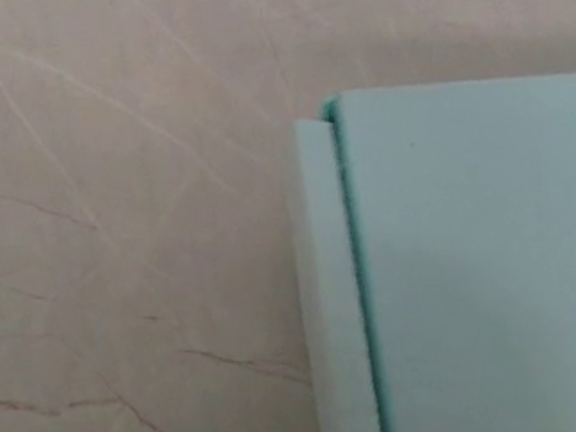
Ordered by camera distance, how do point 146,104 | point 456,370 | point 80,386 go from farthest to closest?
point 146,104
point 80,386
point 456,370

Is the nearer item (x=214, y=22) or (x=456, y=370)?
(x=456, y=370)

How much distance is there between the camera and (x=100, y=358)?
139 millimetres

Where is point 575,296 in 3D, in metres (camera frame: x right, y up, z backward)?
(0.044, -0.012, -0.107)

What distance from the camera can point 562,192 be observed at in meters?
0.11

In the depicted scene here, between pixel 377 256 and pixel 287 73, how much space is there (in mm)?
67

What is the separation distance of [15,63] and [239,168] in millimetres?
57

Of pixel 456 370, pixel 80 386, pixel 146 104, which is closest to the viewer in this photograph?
pixel 456 370

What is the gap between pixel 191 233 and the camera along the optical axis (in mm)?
148

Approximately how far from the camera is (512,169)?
0.11 metres

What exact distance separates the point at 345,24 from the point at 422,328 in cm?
8.8

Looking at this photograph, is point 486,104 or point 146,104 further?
point 146,104

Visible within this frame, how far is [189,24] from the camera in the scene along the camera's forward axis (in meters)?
0.16

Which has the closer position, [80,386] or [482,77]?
[80,386]

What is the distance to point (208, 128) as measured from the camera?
0.513 ft

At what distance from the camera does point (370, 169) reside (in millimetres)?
113

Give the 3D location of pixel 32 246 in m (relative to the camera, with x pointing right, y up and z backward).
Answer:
(-0.054, -0.006, -0.145)

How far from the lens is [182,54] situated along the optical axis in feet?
0.53

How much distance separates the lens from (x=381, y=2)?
170 mm

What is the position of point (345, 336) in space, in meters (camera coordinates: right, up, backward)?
(0.009, -0.019, -0.107)

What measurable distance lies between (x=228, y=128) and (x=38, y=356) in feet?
0.21

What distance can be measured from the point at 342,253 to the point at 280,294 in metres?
0.04
